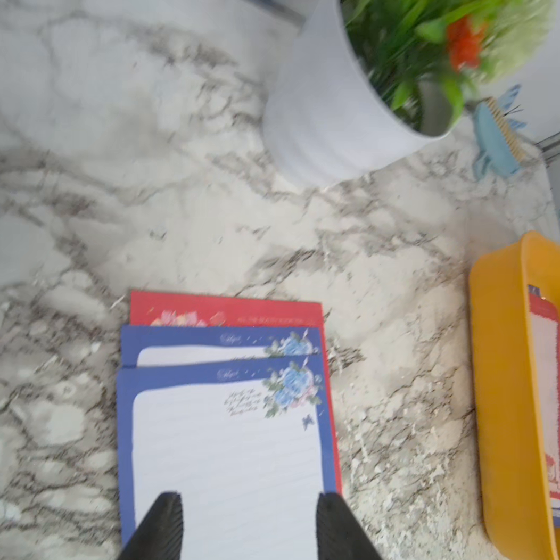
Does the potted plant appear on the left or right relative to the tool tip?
right
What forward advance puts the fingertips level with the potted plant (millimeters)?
183 millimetres
